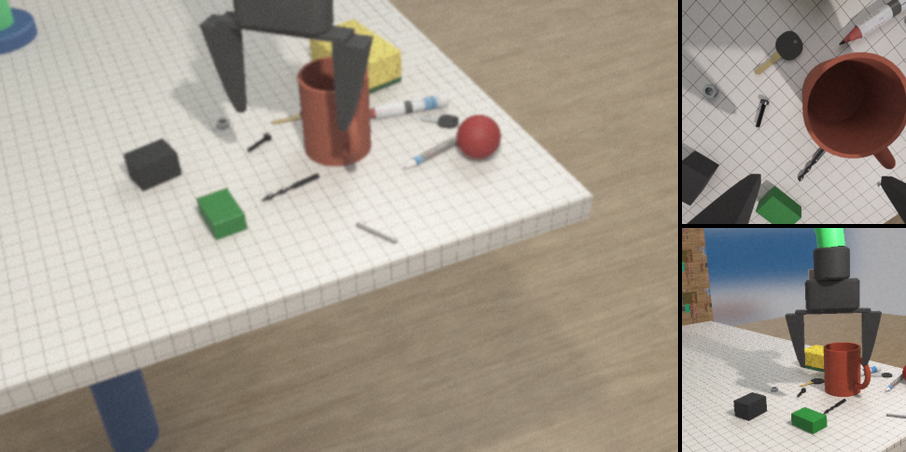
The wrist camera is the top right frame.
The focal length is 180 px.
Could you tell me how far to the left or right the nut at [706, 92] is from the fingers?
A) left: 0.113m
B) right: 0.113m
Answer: A) left: 0.113m
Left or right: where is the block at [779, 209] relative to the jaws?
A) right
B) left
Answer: B) left
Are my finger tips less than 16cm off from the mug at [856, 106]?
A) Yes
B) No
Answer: A) Yes
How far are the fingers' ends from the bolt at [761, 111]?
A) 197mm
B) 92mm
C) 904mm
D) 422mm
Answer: B) 92mm
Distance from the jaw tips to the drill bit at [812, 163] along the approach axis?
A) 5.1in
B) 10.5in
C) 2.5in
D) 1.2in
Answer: C) 2.5in
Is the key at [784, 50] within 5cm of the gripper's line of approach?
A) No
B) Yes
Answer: A) No
